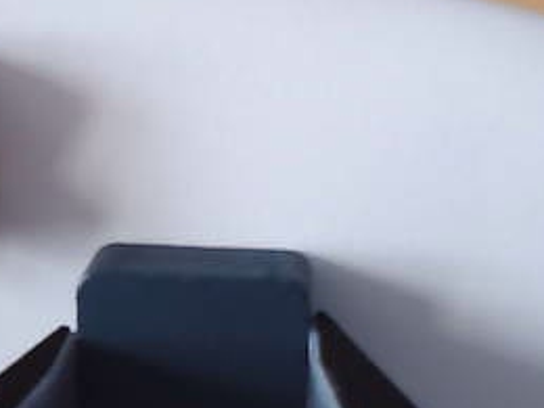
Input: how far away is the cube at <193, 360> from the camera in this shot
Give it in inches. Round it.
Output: 5 in
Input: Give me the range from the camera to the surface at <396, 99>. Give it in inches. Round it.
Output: 5 in
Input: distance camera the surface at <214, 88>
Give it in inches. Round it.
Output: 5 in
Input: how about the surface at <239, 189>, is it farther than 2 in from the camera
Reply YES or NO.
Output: YES
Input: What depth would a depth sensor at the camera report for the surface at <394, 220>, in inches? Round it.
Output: 5 in
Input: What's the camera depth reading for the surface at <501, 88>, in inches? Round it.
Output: 5 in
